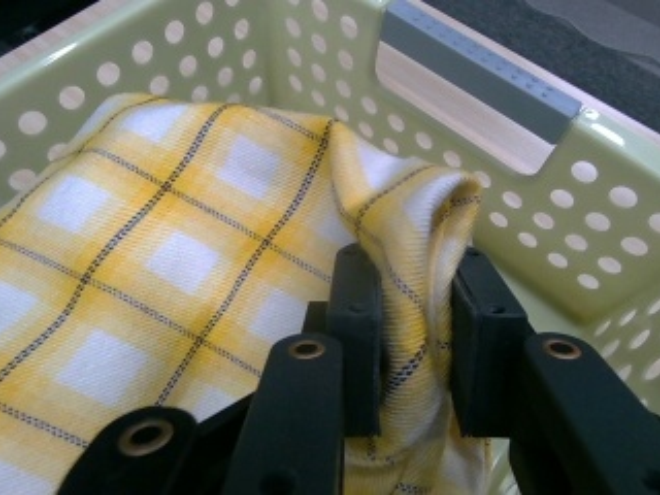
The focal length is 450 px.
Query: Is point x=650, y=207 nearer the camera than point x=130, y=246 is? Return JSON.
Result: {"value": false}
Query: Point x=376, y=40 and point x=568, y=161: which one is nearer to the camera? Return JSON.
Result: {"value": "point x=568, y=161"}
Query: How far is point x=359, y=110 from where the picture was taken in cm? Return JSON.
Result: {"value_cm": 20.5}
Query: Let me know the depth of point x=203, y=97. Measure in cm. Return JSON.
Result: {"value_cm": 20.5}
